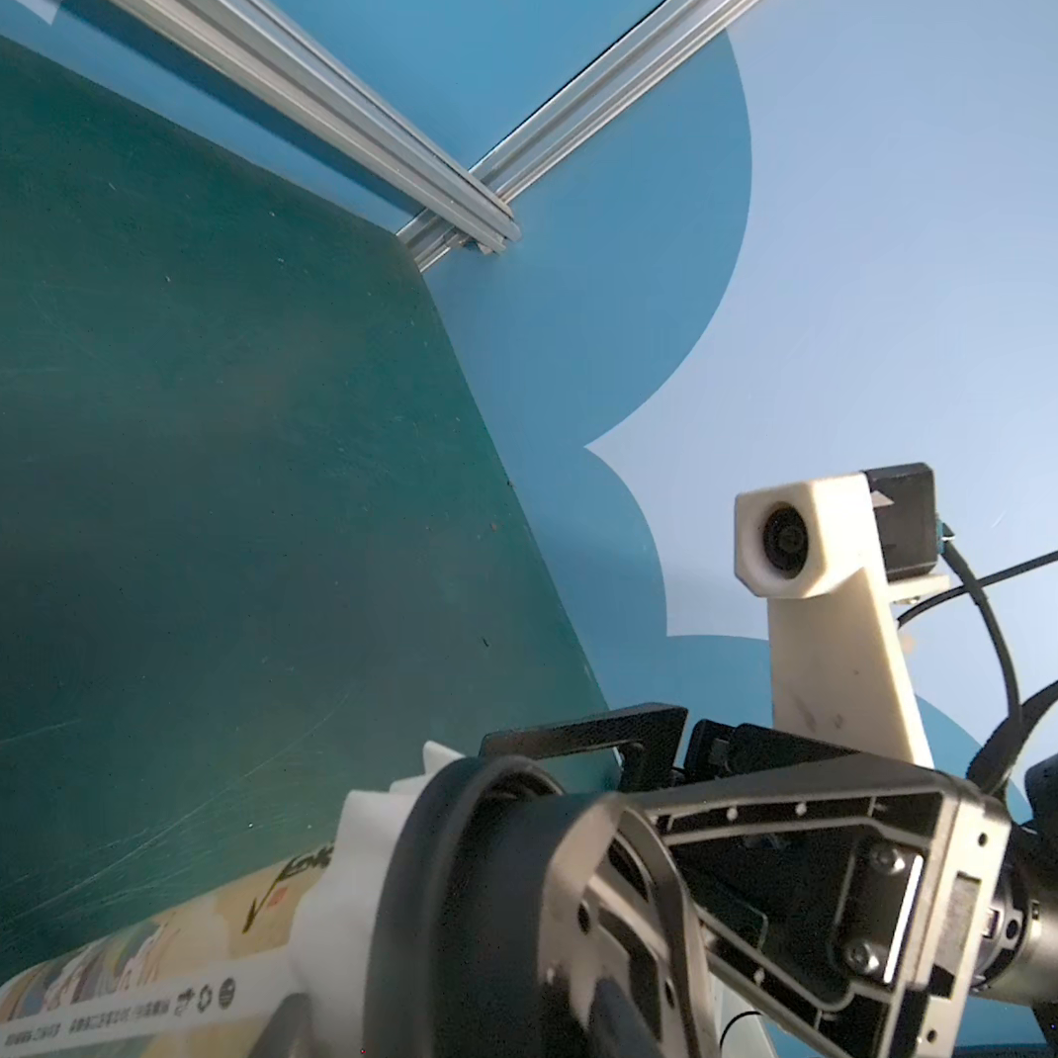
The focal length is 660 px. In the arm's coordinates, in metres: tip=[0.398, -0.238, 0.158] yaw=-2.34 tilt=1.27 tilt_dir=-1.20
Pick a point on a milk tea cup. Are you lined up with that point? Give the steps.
Milk tea cup: at (128, 1008)
Where the gripper would land, going straight down: (453, 980)
Gap right in the image ≈ -0.009 m
Gap up in the image ≈ -0.002 m
Image right, in the arm's axes = (cos(yaw), sin(yaw)) = (cos(-2.34), sin(-2.34)) = (-0.696, -0.718)
Image up, in the arm's axes = (-sin(yaw), cos(yaw)) = (0.718, -0.696)
Move = gap right * image right + gap up * image up = -0.009 * (-0.696, -0.718) + (-0.002) * (0.718, -0.696) = (0.005, 0.008) m
New position = tip + move = (0.398, -0.238) + (0.005, 0.008) = (0.403, -0.230) m
Length of the move = sqrt(0.005^2 + 0.008^2) = 0.009 m
Lined up (within 0.02 m)? 0.009 < 0.02, so yes
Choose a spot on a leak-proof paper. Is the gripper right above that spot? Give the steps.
Leak-proof paper: at (365, 833)
Where the gripper would land, going straight down: (453, 980)
Gap right in the image ≈ -0.010 m
Gap up in the image ≈ 0.019 m
Image right, in the arm's axes = (cos(yaw), sin(yaw)) = (cos(-2.34), sin(-2.34)) = (-0.696, -0.718)
Image up, in the arm's axes = (-sin(yaw), cos(yaw)) = (0.718, -0.696)
Move = gap right * image right + gap up * image up = -0.010 * (-0.696, -0.718) + 0.019 * (0.718, -0.696) = (0.021, -0.006) m
New position = tip + move = (0.398, -0.238) + (0.021, -0.006) = (0.419, -0.244) m
Length of the move = sqrt(0.021^2 + (-0.006)^2) = 0.022 m
Lined up (within 0.02 m)? 0.022 >= 0.02, so no
